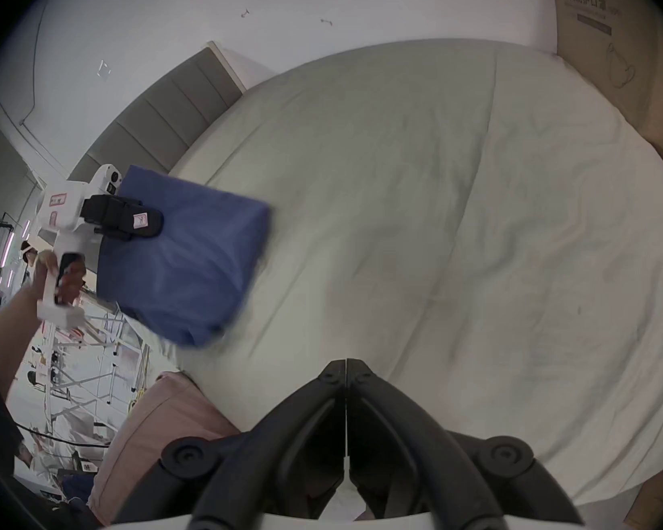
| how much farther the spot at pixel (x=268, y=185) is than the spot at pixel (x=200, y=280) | 3.2 inches. |
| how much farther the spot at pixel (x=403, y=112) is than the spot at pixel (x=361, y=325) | 4.4 inches. |
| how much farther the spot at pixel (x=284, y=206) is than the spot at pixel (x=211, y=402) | 3.2 inches. |
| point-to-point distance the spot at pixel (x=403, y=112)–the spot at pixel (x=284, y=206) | 9.5 inches. |
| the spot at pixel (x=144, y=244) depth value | 9.0 inches. |
